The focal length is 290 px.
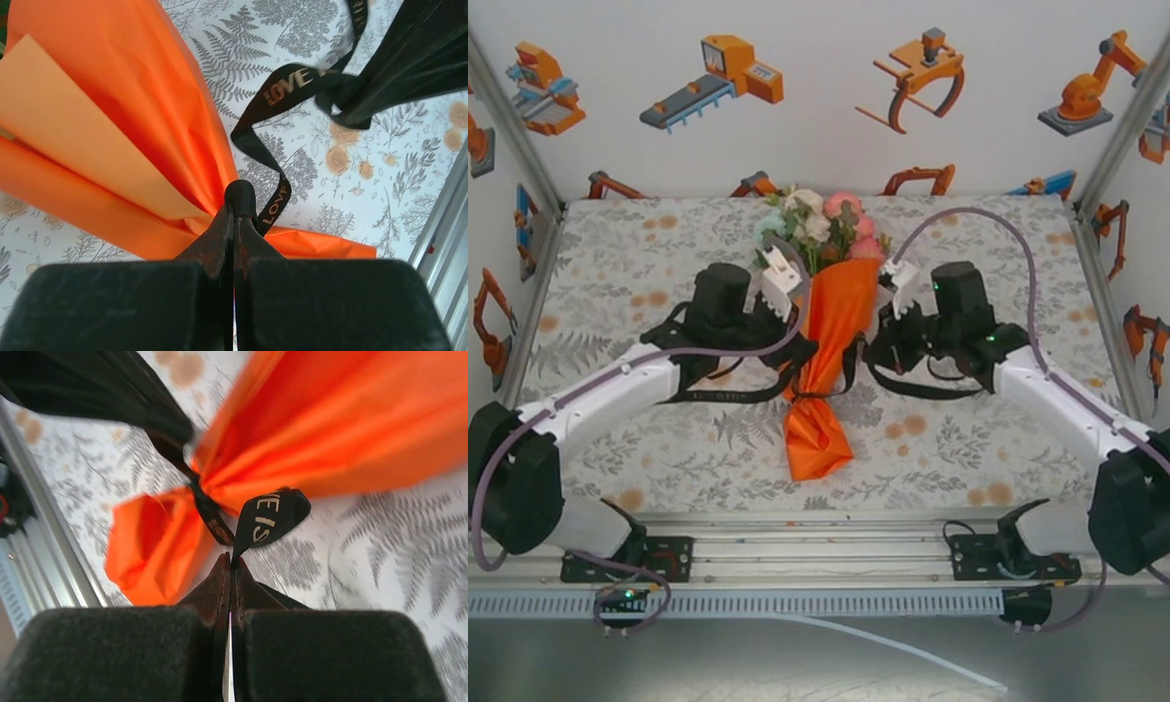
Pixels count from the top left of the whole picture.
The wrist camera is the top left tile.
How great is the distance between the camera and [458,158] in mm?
371

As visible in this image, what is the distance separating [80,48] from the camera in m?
0.201

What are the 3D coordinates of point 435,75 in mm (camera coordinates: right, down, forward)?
(107, -53, 149)

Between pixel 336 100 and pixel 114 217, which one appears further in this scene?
pixel 114 217

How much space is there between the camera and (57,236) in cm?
26.1

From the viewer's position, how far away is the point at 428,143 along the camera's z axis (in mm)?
365

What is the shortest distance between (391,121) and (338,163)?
9.8 centimetres

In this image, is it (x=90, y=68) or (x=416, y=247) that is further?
(x=416, y=247)

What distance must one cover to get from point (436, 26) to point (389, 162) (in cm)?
25.5

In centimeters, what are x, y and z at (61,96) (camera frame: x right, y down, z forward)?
(-9.2, -4.3, 15.4)

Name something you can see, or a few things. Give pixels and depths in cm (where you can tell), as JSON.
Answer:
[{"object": "black ribbon", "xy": [274, 88], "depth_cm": 17.0}, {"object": "orange paper", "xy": [110, 110]}]

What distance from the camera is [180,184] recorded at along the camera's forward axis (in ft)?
0.734

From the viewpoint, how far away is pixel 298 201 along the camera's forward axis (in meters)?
0.315

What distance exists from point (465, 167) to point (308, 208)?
234 mm

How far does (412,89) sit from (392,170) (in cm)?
22.0

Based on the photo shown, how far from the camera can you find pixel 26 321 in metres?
0.030

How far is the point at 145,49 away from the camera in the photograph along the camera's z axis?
0.215 metres

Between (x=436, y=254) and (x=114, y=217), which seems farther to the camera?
(x=436, y=254)
